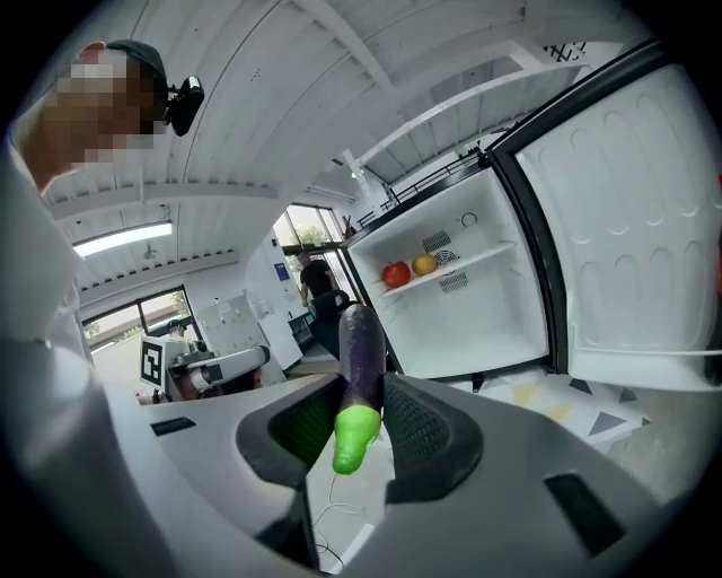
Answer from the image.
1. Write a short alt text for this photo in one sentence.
A gripper holds a dark purple eggplant with a bright green end in front of an open refrigerator.
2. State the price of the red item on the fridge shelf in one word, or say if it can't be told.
Unknown
3. What's the range from the camera to the eggplant located at (362,350)? [m]
0.11 meters.
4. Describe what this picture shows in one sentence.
A fisheye view shows a gripper holding an eggplant near an open white-lined fridge with a red and a yellow-orange round item on its shelf, with people in the room around it.
